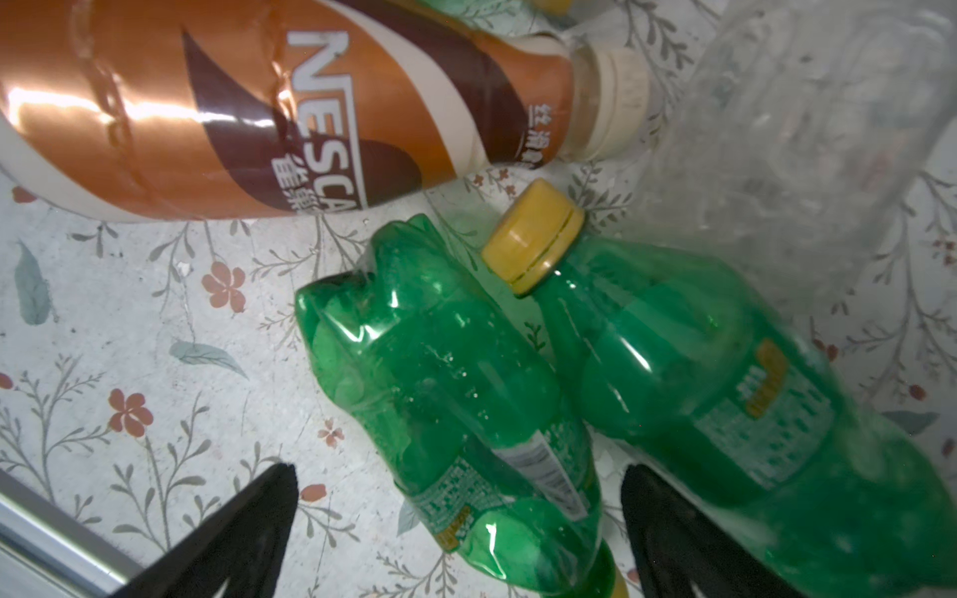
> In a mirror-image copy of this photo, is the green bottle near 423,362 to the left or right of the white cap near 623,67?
right
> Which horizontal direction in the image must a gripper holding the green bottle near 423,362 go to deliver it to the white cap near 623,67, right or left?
right
